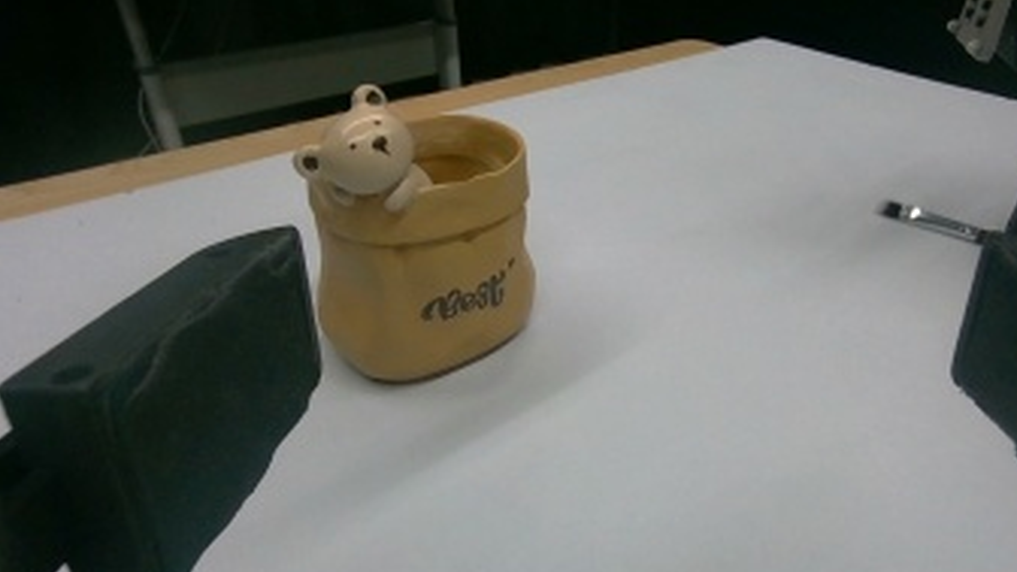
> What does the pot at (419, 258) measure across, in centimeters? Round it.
Looks like 7 cm.
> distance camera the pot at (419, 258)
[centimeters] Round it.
I'd estimate 22 cm.
